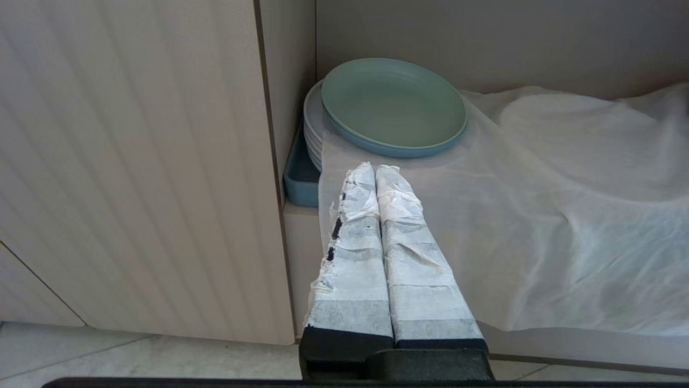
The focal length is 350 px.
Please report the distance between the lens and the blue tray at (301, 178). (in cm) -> 39.0
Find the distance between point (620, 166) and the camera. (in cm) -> 42.3
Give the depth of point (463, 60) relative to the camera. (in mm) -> 620
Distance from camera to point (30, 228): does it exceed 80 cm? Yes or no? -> No.
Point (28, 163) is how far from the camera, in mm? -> 334
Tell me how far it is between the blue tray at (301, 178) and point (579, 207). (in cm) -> 30.3
